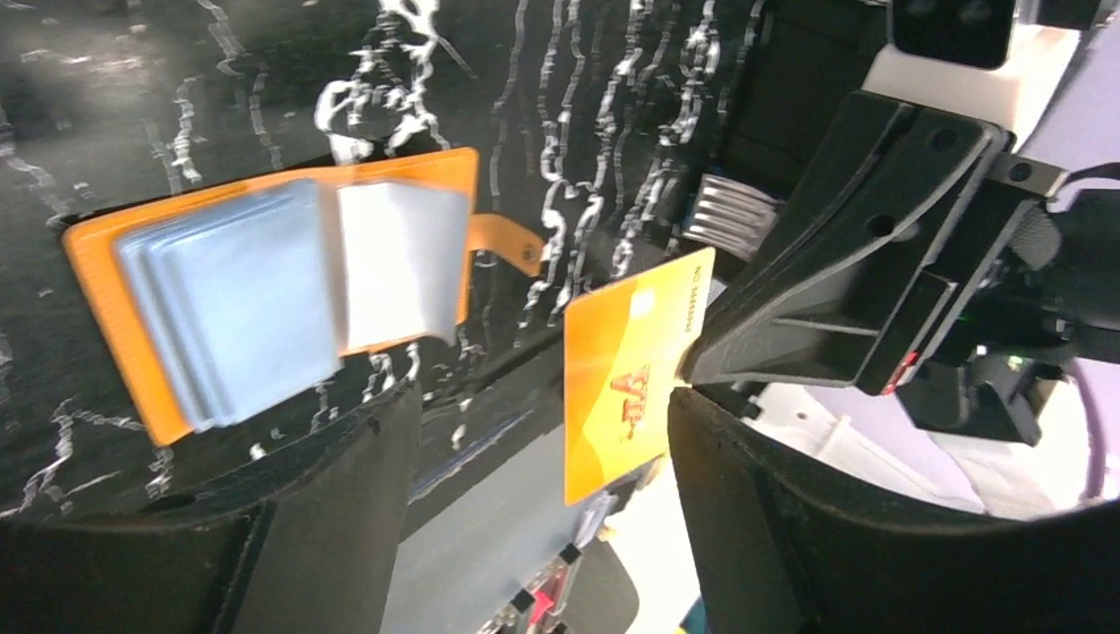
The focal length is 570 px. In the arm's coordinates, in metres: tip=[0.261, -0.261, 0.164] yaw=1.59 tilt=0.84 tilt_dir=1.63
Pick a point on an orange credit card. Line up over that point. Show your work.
Orange credit card: at (631, 322)
Going straight down, the gripper lands at: (257, 178)
Error right in the image ≈ 0.034 m
Error up in the image ≈ 0.001 m
Image right, in the arm's axes = (cos(yaw), sin(yaw)) = (cos(1.59), sin(1.59)) = (-0.019, 1.000)
Image up, in the arm's axes = (-sin(yaw), cos(yaw)) = (-1.000, -0.019)
Move = error right · image right + error up · image up = 0.034 · (-0.019, 1.000) + 0.001 · (-1.000, -0.019) = (-0.002, 0.034) m
New position = tip + move = (0.261, -0.261) + (-0.002, 0.034) = (0.259, -0.227) m
Length of the move = √((-0.002)² + 0.034²) = 0.034 m
Lined up already (within 0.02 m)? 0.034 ≥ 0.02, so no
